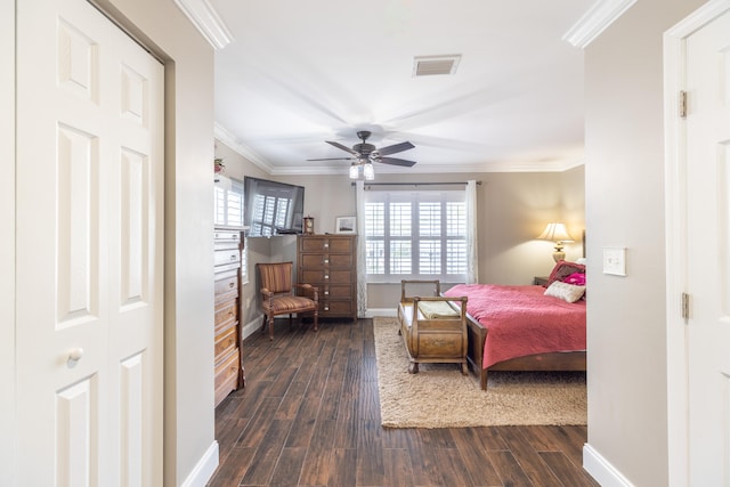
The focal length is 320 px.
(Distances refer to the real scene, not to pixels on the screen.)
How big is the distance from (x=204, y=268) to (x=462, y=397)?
2.24 m

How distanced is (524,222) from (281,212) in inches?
157

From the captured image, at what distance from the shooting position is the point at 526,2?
1691 millimetres

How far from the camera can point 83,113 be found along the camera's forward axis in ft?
3.48

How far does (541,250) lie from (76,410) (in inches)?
231

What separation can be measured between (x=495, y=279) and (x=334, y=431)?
13.4 feet

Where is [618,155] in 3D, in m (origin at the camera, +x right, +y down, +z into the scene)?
(1.26, -0.44, 1.59)

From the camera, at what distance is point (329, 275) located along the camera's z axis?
200 inches

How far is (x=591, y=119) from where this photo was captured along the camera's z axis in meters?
1.78

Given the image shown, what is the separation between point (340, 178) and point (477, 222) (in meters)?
2.45

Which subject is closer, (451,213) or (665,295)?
(665,295)

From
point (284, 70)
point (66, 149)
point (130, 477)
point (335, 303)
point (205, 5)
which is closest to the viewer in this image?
point (66, 149)

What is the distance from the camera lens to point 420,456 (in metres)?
1.95

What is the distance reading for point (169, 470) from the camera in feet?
4.82

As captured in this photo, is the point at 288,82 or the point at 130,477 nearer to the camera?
the point at 130,477

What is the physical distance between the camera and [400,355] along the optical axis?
3.65 meters

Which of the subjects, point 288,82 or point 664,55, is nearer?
point 664,55

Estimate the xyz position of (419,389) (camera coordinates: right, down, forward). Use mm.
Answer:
(475, 1281, 2803)

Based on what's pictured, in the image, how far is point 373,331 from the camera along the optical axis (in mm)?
4621

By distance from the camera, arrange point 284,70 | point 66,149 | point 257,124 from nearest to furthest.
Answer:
1. point 66,149
2. point 284,70
3. point 257,124

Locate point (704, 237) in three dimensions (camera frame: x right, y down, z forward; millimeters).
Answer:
(1276, -21, 1201)

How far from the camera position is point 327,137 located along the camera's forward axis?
12.6 feet

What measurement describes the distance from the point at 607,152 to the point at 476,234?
370 cm
